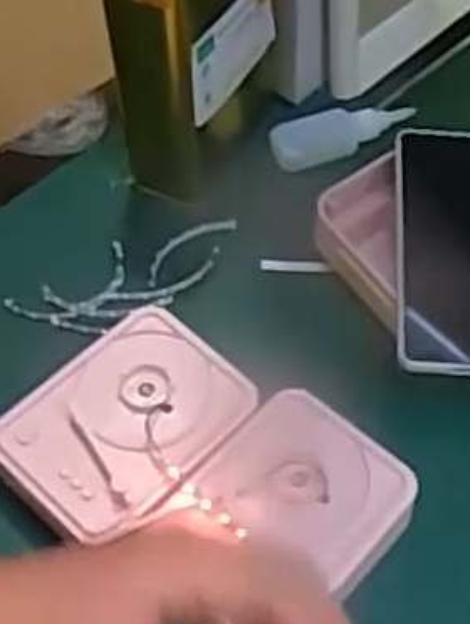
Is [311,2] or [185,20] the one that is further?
[311,2]

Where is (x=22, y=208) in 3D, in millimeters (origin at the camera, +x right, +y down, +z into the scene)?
(-140, -69, 699)

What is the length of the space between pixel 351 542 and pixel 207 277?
0.21 meters

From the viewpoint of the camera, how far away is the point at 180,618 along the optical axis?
39.5 cm

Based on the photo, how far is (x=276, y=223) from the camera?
68.0 cm

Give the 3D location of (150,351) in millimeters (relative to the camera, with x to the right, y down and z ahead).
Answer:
(-47, 22, 590)

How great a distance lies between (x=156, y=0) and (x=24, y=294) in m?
0.20

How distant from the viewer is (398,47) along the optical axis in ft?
3.03

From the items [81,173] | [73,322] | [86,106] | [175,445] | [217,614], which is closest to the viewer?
[217,614]

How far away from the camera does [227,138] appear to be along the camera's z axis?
28.93 inches

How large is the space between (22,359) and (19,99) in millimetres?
867

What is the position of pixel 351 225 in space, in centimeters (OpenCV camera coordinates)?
(7.5, -5.6, 65.8)

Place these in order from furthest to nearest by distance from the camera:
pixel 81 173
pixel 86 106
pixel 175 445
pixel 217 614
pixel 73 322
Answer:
1. pixel 86 106
2. pixel 81 173
3. pixel 73 322
4. pixel 175 445
5. pixel 217 614

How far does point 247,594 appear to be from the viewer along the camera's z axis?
1.306ft

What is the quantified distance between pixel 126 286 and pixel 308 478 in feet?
0.63

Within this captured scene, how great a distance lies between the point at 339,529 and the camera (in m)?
0.54

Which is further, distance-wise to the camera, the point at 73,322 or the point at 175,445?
the point at 73,322

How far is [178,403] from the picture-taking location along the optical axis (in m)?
0.57

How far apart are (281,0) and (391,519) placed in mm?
353

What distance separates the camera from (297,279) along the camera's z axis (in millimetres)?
667

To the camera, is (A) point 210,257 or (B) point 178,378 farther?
(A) point 210,257

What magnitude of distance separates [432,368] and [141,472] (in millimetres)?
170

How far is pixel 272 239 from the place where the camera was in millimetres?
673
